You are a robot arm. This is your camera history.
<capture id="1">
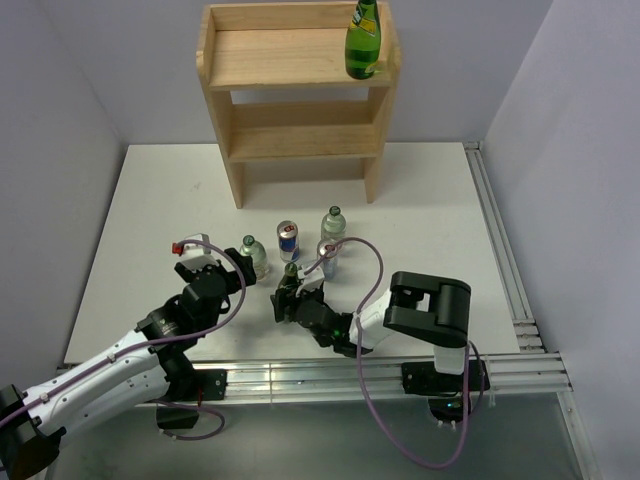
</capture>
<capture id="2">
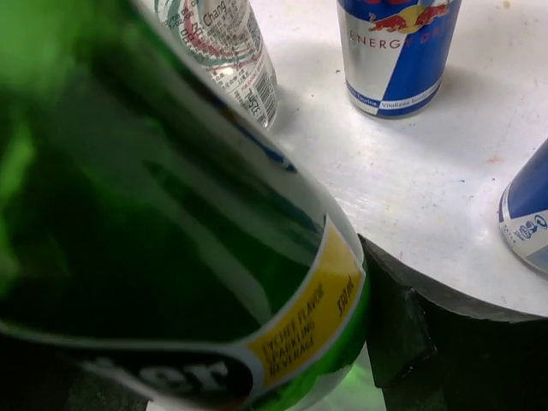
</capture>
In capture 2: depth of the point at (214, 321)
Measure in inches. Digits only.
2.5
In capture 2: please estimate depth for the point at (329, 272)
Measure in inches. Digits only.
3.2
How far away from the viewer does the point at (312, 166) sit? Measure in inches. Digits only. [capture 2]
7.5
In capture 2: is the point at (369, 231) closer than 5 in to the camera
Nope
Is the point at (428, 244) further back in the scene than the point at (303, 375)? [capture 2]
Yep
